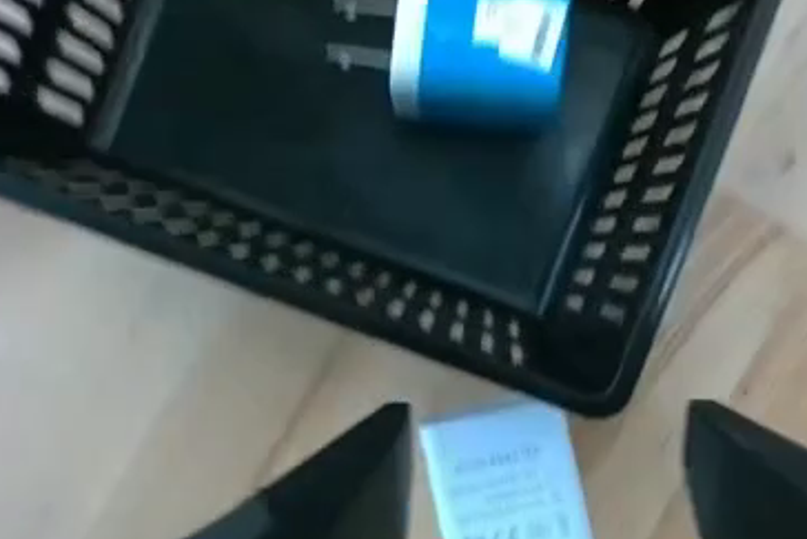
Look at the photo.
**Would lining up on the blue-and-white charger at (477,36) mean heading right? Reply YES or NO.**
NO

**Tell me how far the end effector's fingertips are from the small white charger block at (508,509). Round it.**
0.07 metres

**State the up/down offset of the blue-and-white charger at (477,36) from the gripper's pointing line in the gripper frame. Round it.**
0.06 metres up

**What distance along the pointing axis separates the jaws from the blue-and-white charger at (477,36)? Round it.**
0.07 metres

